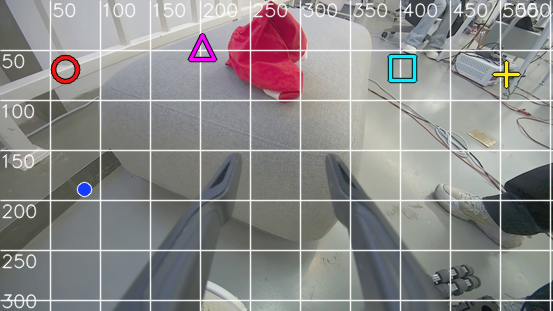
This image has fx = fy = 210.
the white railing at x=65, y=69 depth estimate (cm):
52.8
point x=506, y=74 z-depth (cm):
176.5
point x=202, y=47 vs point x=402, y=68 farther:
point x=402, y=68
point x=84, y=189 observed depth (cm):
54.4
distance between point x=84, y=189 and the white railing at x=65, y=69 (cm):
32.3
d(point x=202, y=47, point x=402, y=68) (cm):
178.1
